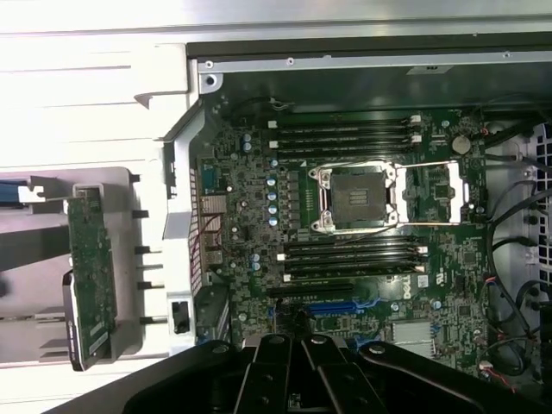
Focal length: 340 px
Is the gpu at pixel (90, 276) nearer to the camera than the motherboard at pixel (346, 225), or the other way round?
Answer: Between the motherboard at pixel (346, 225) and the gpu at pixel (90, 276), the one closer to the camera is the gpu.
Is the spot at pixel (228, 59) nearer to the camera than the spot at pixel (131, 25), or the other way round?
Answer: Between the spot at pixel (131, 25) and the spot at pixel (228, 59), the one closer to the camera is the spot at pixel (228, 59).
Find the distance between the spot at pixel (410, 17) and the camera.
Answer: The range from the camera to the spot at pixel (410, 17) is 0.369m.
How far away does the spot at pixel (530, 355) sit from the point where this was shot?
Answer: The distance from the camera to the spot at pixel (530, 355) is 0.353m.
